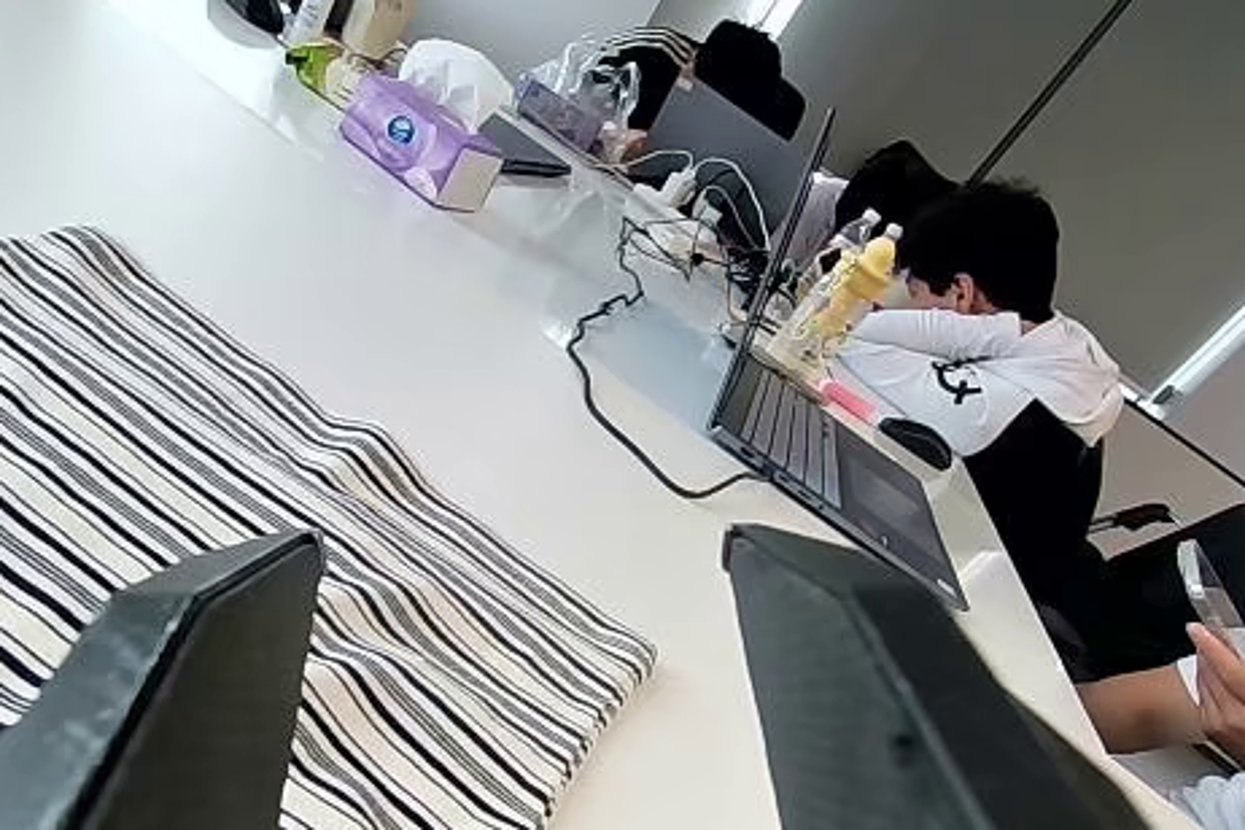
**Is the purple tissue box at 392,125 too wide for fingers limited to a 20 centimetres opening?**
No.

**Determine whether the purple tissue box at 392,125 must move left or right to become horizontally centred in the image.**
right

